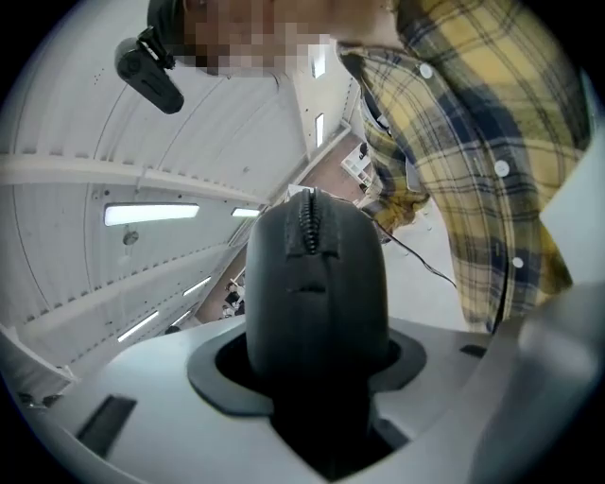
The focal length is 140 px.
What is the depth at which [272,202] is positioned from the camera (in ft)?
15.56

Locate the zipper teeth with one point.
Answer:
[308, 222]
